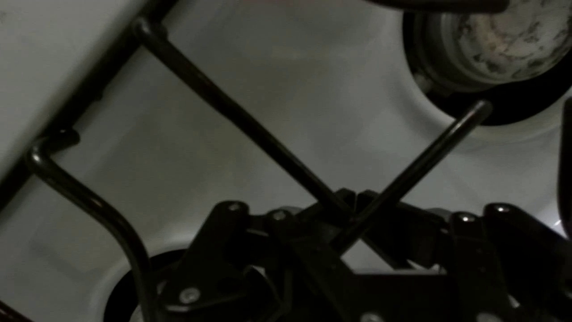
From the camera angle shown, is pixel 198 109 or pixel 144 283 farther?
pixel 198 109

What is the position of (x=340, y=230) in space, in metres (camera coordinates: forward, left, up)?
(0.135, -0.021, -0.028)

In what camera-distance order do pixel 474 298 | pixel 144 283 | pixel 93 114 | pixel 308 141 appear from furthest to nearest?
pixel 308 141 → pixel 93 114 → pixel 144 283 → pixel 474 298

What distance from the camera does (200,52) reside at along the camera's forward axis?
0.149 m

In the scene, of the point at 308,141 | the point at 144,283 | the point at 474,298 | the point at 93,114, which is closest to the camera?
the point at 474,298

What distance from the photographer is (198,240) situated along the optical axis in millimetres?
108

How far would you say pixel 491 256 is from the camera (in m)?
0.094

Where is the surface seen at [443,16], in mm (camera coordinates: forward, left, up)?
(148, -70, 66)

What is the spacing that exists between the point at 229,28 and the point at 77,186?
9.0 centimetres

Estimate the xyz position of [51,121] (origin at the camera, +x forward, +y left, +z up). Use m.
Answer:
(0.136, 0.098, 0.017)

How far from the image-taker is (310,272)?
0.087m

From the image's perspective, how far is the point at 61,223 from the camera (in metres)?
0.166

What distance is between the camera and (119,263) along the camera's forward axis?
0.580 feet

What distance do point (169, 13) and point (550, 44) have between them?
166 mm

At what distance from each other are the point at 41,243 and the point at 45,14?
11.1cm

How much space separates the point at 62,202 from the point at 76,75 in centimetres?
6.8

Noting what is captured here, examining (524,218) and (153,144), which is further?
(153,144)

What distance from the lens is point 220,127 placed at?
16.2 centimetres

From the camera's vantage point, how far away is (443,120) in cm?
16.8

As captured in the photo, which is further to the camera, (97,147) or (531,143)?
(531,143)

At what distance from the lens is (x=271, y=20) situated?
0.150 metres

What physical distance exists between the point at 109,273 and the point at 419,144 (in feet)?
0.591

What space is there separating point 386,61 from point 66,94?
0.142m
